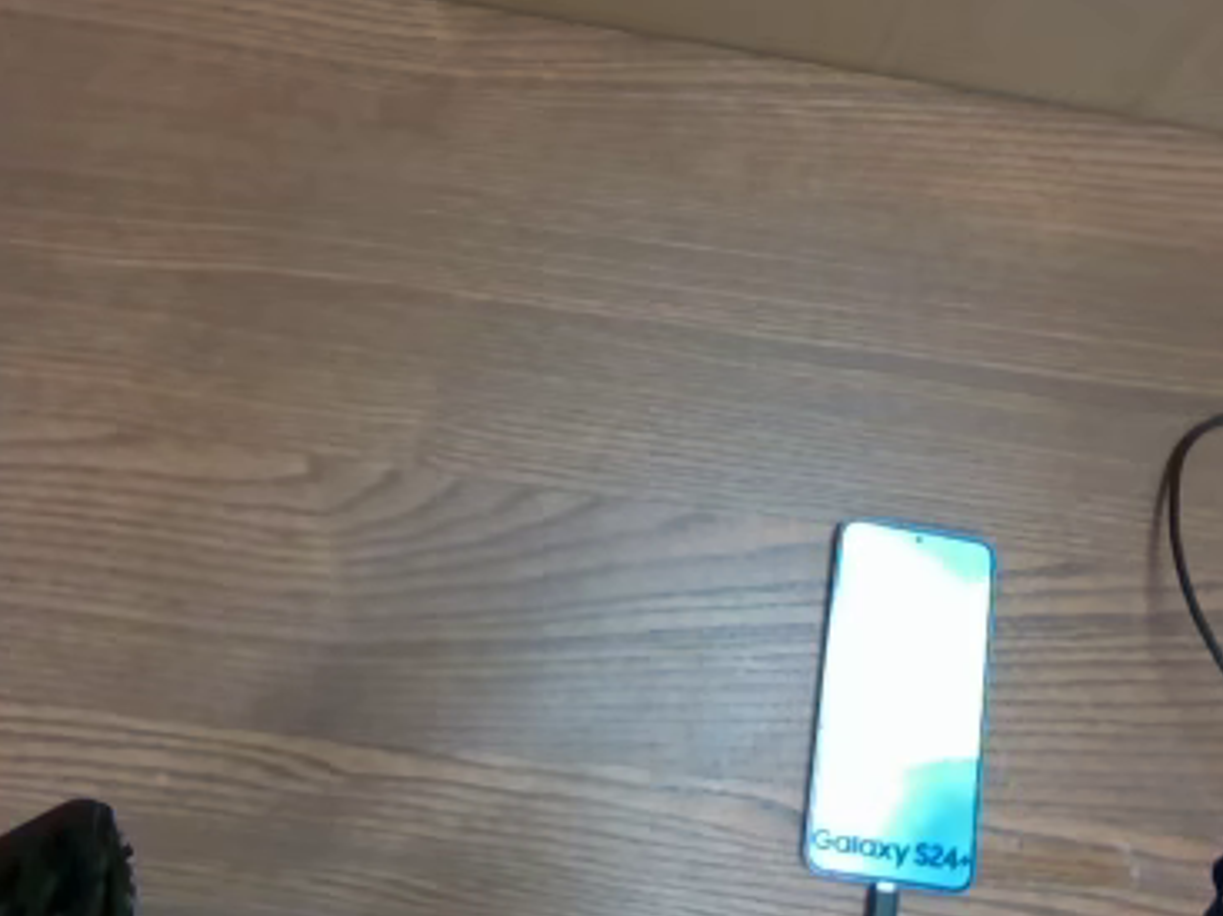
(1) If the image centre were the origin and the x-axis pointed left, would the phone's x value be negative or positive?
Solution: Negative
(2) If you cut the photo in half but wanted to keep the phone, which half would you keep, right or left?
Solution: Right
